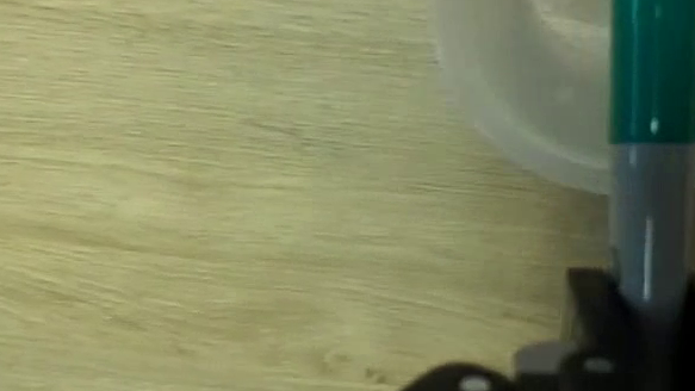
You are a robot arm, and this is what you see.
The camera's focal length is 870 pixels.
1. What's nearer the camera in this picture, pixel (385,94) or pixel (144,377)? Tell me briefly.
It's pixel (385,94).
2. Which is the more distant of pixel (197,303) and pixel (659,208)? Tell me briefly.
Pixel (197,303) lies farther out.
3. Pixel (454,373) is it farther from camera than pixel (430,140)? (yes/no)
no
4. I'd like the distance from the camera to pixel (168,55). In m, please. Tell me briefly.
I'd say 0.359m.
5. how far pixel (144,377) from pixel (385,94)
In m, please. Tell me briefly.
0.202m or so.
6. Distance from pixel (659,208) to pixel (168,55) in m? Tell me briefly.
roughly 0.250m
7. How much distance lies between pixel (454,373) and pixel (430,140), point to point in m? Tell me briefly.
The distance is about 0.229m.
